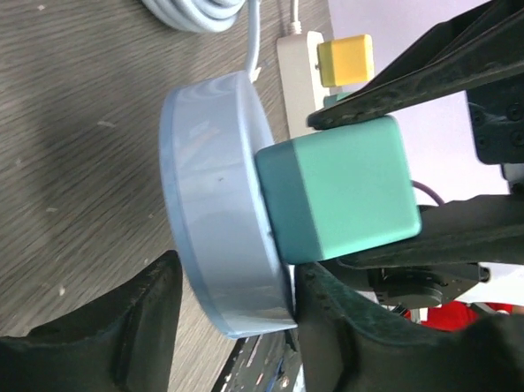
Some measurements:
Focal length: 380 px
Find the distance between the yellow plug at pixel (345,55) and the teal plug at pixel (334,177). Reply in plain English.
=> I get 274 mm.
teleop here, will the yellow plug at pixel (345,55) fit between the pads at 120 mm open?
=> yes
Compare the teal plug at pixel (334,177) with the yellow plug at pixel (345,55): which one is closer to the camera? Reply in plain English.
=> The teal plug is closer to the camera.
